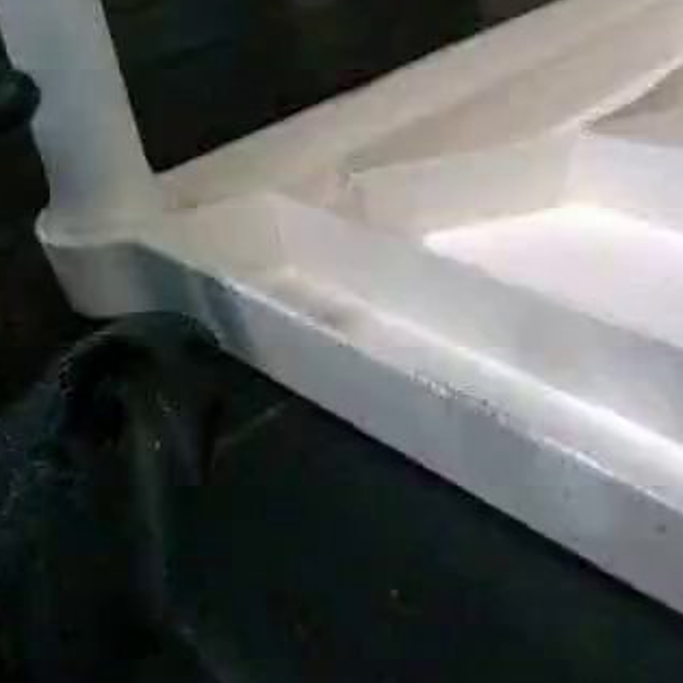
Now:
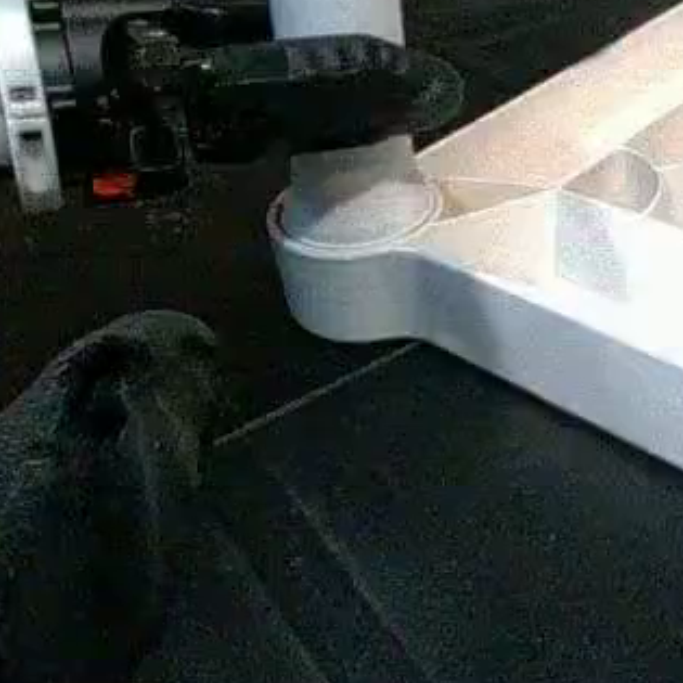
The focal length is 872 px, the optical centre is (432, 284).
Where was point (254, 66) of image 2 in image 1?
moved
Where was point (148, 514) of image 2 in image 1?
on the gripper
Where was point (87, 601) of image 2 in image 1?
on the gripper
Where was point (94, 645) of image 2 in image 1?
on the gripper
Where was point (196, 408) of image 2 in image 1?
on the gripper
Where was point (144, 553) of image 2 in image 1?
on the gripper
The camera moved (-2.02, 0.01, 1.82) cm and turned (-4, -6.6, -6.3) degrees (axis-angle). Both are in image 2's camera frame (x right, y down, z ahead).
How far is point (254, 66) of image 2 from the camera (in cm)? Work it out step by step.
In image 1: it moved, so can't triangulate
Estimated depth ≈ 24.4 cm
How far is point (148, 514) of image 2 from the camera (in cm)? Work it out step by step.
In image 1: it moves with the camera, so can't triangulate
Estimated depth ≈ 7.9 cm
